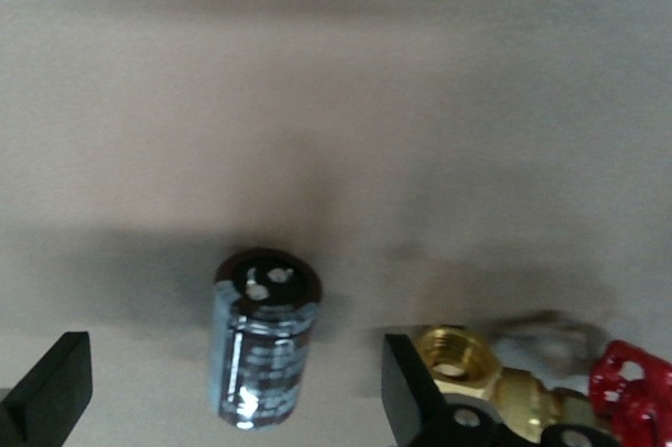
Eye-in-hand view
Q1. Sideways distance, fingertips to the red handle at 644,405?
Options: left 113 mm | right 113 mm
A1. right 113 mm

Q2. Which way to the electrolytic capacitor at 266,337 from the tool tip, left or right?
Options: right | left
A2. right

